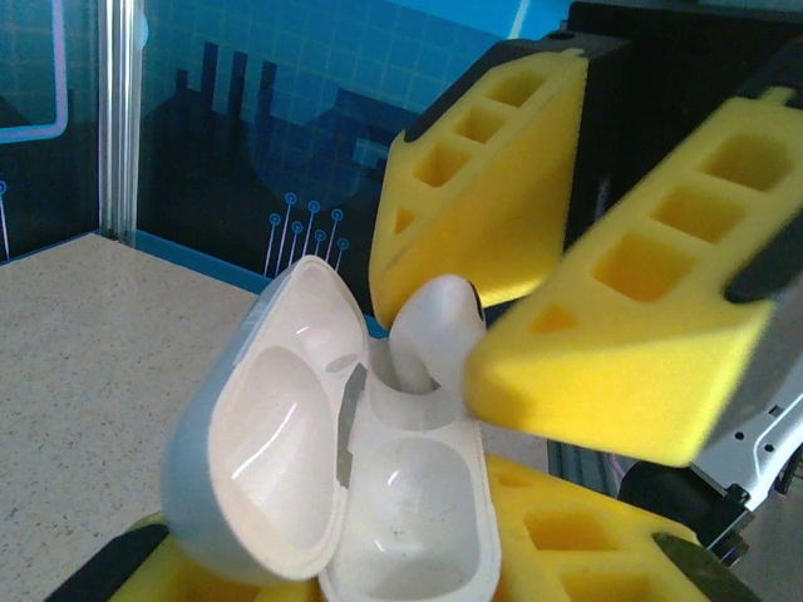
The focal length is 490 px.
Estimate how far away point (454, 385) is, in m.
0.076
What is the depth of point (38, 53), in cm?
57.2
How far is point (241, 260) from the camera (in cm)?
76.9
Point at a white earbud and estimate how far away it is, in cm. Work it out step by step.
Location: (439, 325)
Edge pixels: (411, 392), (460, 277)
Size in pixels = √((460 - 411)² + (392 - 277)²) = 125 px
True size ≈ 2.1 cm
Distance = focal length · true size / size in pixels = 490 · 2.1 / 125 = 8.2 cm
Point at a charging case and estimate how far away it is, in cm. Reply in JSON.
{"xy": [308, 469], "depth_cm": 6.0}
